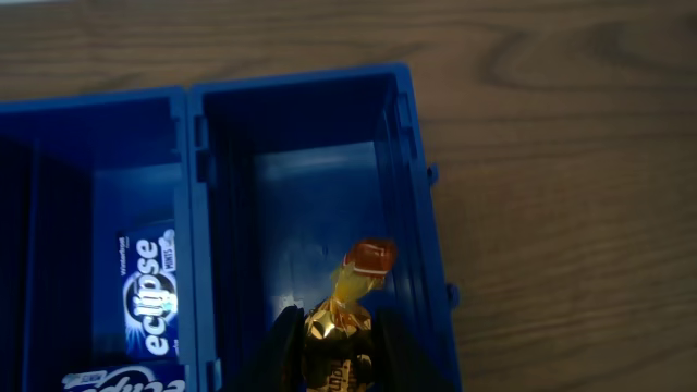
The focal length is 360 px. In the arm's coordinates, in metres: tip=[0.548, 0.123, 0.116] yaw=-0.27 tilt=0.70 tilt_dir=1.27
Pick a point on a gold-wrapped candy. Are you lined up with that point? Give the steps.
Gold-wrapped candy: at (346, 310)
Where the gripper would land if it went straight down: (347, 308)
Offset right in the image ~ 0.000 m
Offset up in the image ~ 0.001 m
Image right, in the arm's axes = (cos(yaw), sin(yaw)) = (cos(-0.27), sin(-0.27)) = (0.964, -0.267)
Image up, in the arm's axes = (-sin(yaw), cos(yaw)) = (0.267, 0.964)
Move = offset right * image right + offset up * image up = 0.000 * (0.964, -0.267) + 0.001 * (0.267, 0.964) = (0.000, 0.001) m
Goal = tip + move = (0.548, 0.123) + (0.000, 0.001) = (0.548, 0.124) m
Length of the move = sqrt(0.000**2 + 0.001**2) = 0.001 m
Lined up (within 0.02 m)? 0.001 < 0.02, so yes
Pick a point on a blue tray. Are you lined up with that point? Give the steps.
Blue tray: at (419, 219)
Where the gripper would land if it went straight down: (347, 308)
Offset right in the image ~ 0.030 m
Offset up in the image ~ 0.032 m
Image right, in the arm's axes = (cos(yaw), sin(yaw)) = (cos(-0.27), sin(-0.27)) = (0.964, -0.267)
Image up, in the arm's axes = (-sin(yaw), cos(yaw)) = (0.267, 0.964)
Move = offset right * image right + offset up * image up = 0.030 * (0.964, -0.267) + 0.032 * (0.267, 0.964) = (0.037, 0.023) m
Goal = tip + move = (0.548, 0.123) + (0.037, 0.023) = (0.585, 0.146) m
Length of the move = sqrt(0.037**2 + 0.023**2) = 0.044 m
Lined up (within 0.02 m)? 0.044 >= 0.02, so no
